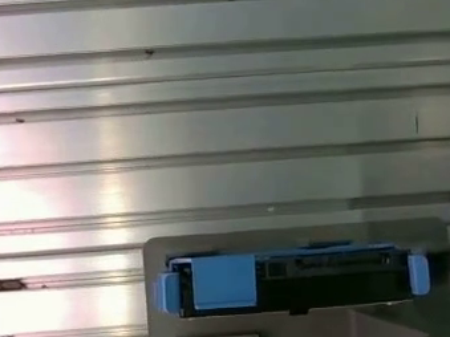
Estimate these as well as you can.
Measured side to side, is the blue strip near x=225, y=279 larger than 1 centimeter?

Yes.

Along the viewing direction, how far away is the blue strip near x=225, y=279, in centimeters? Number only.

21.8

